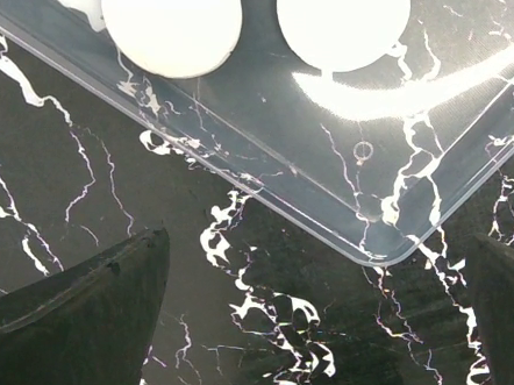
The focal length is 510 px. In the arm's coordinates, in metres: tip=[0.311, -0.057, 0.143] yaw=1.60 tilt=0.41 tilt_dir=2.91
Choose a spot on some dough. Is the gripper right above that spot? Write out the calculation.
Dough: pixel (172, 7)
Where the gripper would land: (290, 101)
Error right in the image ≈ -0.052 m
Error up in the image ≈ 0.051 m
Image right, in the arm's axes = (cos(yaw), sin(yaw)) = (cos(1.60), sin(1.60)) = (-0.029, 1.000)
Image up, in the arm's axes = (-sin(yaw), cos(yaw)) = (-1.000, -0.029)
Move = error right × image right + error up × image up = -0.052 × (-0.029, 1.000) + 0.051 × (-1.000, -0.029) = (-0.049, -0.053) m
Target = tip + move = (0.311, -0.057) + (-0.049, -0.053) = (0.262, -0.110) m
Length of the move = √((-0.049)² + (-0.053)²) = 0.072 m
Lined up (within 0.02 m)? 0.072 ≥ 0.02, so no
